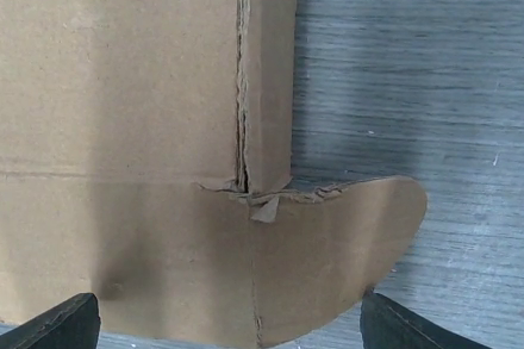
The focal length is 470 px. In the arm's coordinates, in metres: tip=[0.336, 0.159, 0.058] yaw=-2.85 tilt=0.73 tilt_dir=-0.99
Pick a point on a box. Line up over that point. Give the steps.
Box: at (75, 117)
Where the gripper would land: (224, 300)
Offset right in the picture ≈ -0.038 m
Offset up in the picture ≈ 0.055 m
Picture right, in the arm's axes = (cos(yaw), sin(yaw)) = (cos(-2.85), sin(-2.85)) = (-0.958, -0.287)
Picture up, in the arm's axes = (-sin(yaw), cos(yaw)) = (0.287, -0.958)
Move = offset right · picture right + offset up · picture up = -0.038 · (-0.958, -0.287) + 0.055 · (0.287, -0.958) = (0.052, -0.042) m
Target = tip + move = (0.336, 0.159) + (0.052, -0.042) = (0.388, 0.117) m
Length of the move = √(0.052² + (-0.042)²) = 0.067 m
Lined up to begin with (within 0.02 m)? 0.067 ≥ 0.02, so no
